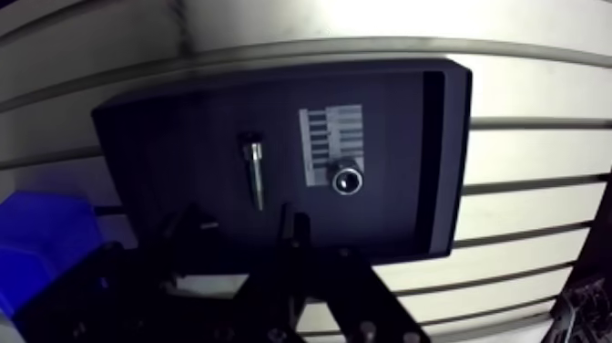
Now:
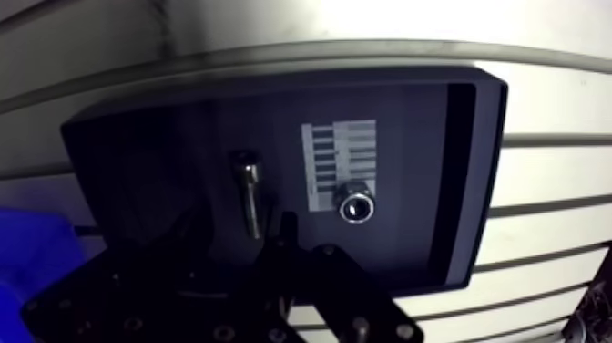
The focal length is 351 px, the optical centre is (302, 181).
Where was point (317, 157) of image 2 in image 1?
[312, 137]
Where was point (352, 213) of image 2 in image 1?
[344, 185]
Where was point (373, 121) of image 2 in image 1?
[360, 106]
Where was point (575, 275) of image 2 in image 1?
[557, 255]
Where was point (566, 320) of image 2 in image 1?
[553, 300]
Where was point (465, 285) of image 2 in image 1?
[448, 254]
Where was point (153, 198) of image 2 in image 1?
[170, 175]
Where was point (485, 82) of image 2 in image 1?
[453, 70]
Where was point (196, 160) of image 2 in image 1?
[209, 140]
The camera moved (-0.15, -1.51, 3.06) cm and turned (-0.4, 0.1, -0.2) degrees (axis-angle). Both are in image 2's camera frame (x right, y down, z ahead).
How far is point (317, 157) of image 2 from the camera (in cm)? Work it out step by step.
Match in image 1: (312, 137)
Lens distortion: small
Corrected for the turn = (312, 137) rotated by (0.4, -0.1, 0.2) degrees = (312, 135)
Disparity in y = 135 - 157 = -22 px
Pixels from centre = 135 - 181 = -46 px
Depth = (focal length * move down - pixels from centre * move ahead) / disparity = (351 * (-1.51) - (-46) * 3.06) / (-22) = (-530.01 - (-140.76)) / (-22) = -389.25 / (-22) = 17.7 cm
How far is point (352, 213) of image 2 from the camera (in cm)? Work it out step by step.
Match in image 1: (344, 185)
Lens distortion: small
Corrected for the turn = (344, 185) rotated by (0.4, -0.1, 0.2) degrees = (343, 183)
Disparity in y = 183 - 213 = -30 px
Pixels from centre = 183 - 181 = 2 px
Depth = (focal length * move down - pixels from centre * move ahead) / disparity = (351 * (-1.51) - 2 * 3.06) / (-30) = (-530.01 - 6.12) / (-30) = -536.13 / (-30) = 17.9 cm
